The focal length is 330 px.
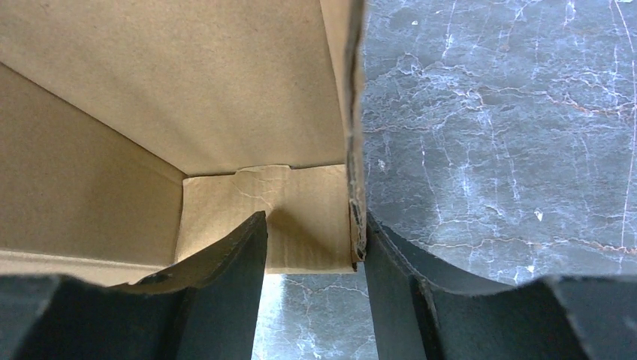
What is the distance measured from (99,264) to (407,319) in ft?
0.365

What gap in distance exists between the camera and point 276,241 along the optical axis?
15.6cm

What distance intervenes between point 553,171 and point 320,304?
0.124 m

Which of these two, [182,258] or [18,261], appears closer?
[18,261]

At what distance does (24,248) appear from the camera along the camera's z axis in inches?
3.66

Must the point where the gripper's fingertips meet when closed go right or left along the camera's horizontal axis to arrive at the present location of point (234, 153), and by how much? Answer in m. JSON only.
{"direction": "left", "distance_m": 0.035}

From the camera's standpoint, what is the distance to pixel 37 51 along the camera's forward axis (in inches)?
3.29

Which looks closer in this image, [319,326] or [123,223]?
[123,223]

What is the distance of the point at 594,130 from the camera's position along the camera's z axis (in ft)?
0.471

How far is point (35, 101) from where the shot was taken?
0.095 metres

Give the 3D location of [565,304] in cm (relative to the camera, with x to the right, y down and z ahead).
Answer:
(2.5, 1.2, 3.2)

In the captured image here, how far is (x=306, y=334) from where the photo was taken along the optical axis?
159mm

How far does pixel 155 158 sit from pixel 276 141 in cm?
5.7

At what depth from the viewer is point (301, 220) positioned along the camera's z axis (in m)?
0.155

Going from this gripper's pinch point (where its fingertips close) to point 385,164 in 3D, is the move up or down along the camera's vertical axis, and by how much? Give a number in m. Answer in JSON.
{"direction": "up", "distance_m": 0.025}

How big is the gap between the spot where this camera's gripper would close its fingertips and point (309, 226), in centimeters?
0.7

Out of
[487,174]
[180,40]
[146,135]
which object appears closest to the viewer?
[180,40]

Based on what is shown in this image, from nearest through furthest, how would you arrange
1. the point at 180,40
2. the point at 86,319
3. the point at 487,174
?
the point at 86,319 → the point at 180,40 → the point at 487,174

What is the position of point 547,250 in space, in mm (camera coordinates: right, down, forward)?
(102, 31, 143)

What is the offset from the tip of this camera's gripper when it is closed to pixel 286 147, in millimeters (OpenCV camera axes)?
(-11, -31, -11)

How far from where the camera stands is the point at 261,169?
6.30 inches

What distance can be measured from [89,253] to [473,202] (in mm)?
158

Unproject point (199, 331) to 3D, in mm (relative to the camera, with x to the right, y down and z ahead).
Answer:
(-23, 30, 64)

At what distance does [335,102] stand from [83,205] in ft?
0.304

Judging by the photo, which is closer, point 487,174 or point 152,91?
point 152,91

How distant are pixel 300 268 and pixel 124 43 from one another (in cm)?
11.4

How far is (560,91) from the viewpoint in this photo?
0.148 meters
